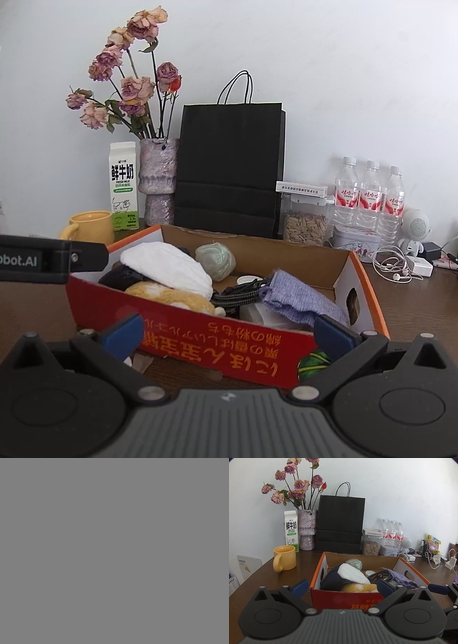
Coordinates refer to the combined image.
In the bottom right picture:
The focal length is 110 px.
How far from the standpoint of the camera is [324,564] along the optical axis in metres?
0.367

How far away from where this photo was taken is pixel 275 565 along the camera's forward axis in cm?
31.6

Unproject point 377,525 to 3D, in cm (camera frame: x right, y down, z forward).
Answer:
(23.4, -19.2, 68.6)

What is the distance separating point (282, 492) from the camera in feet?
1.384

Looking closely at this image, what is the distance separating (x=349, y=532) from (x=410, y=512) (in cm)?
51.2

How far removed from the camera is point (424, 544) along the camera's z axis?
69.3 centimetres

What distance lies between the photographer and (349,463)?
1.742 ft

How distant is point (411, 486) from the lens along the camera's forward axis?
57.6 cm

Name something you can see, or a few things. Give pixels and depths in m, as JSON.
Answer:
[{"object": "dark rounded pouch", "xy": [333, 578], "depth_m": 0.258}, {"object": "dark wooden counter", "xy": [264, 576], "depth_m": 0.318}]

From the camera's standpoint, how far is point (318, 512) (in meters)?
0.551

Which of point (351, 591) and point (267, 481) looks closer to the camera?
point (351, 591)

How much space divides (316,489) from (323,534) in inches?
12.44

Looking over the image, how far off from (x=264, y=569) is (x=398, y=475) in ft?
3.288

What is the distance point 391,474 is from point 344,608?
2.768 feet

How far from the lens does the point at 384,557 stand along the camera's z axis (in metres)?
0.429

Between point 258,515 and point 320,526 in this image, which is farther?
point 258,515

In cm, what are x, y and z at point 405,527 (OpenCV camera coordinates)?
(47.2, -19.6, 68.8)

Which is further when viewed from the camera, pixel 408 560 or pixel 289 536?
pixel 408 560
